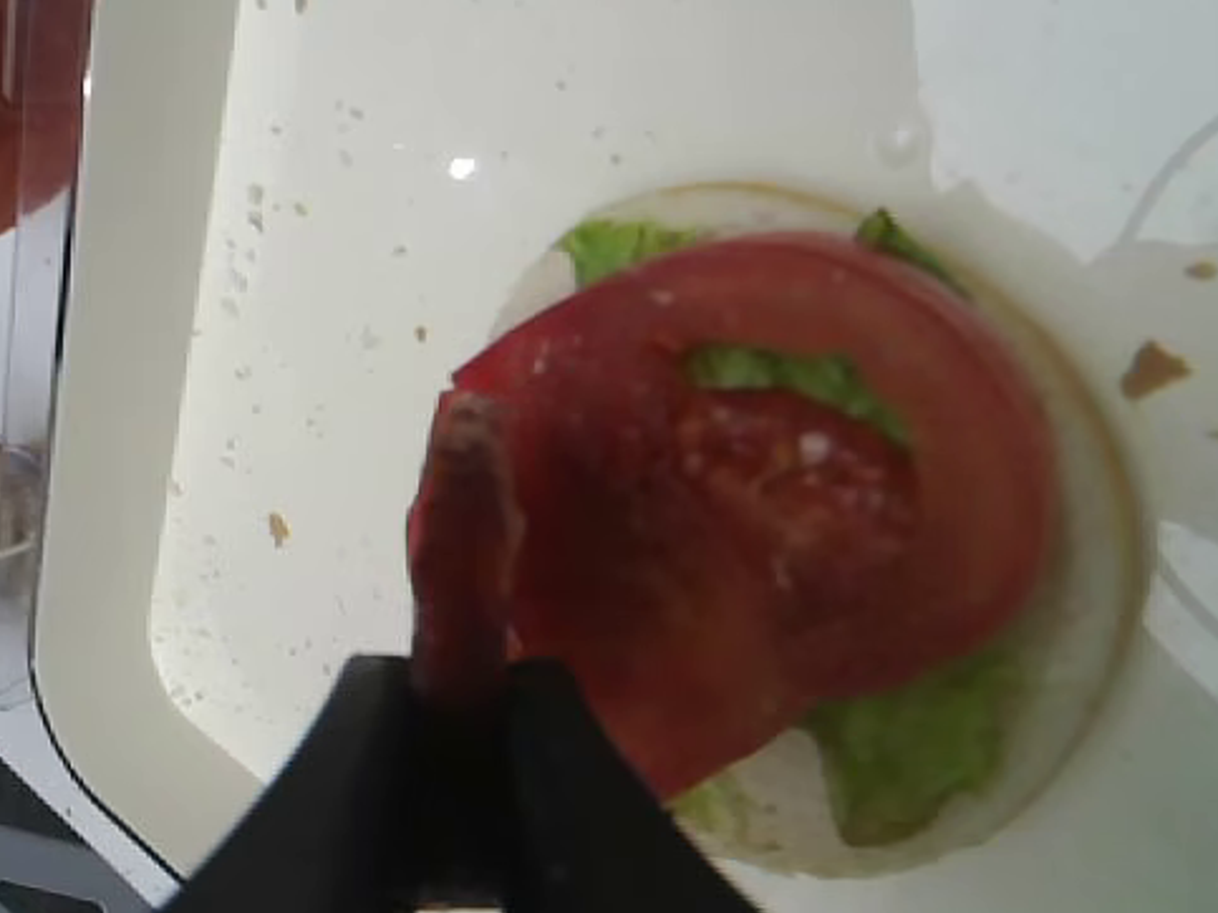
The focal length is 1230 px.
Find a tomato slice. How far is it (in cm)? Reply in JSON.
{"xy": [719, 586], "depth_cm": 15.2}
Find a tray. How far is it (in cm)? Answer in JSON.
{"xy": [495, 44], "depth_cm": 18.5}
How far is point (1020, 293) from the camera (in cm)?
14.8
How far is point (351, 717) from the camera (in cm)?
10.2
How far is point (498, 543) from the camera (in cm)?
11.8
